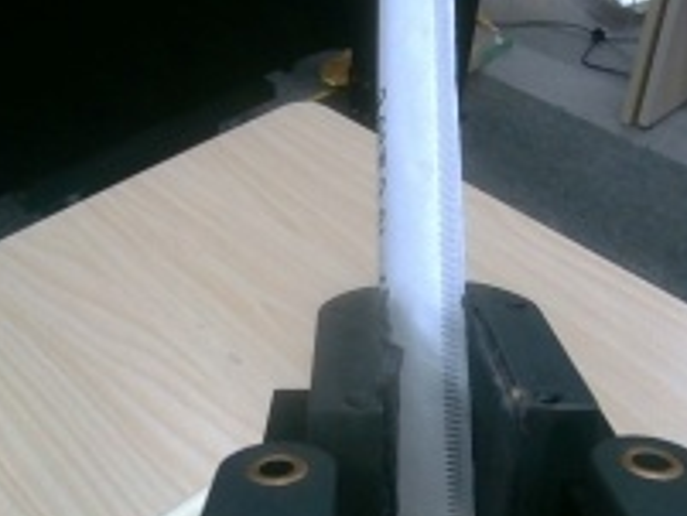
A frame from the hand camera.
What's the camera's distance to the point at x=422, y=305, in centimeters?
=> The camera is 10 cm from the point at x=422, y=305.
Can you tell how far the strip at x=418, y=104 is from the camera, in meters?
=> Maybe 0.12 m.
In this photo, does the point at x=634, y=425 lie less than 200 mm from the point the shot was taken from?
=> Nope
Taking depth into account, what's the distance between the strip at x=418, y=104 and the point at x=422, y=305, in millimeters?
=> Just about 37 mm.
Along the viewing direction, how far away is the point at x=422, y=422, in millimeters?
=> The point at x=422, y=422 sits about 91 mm away.
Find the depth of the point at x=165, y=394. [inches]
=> It's 15 in away.
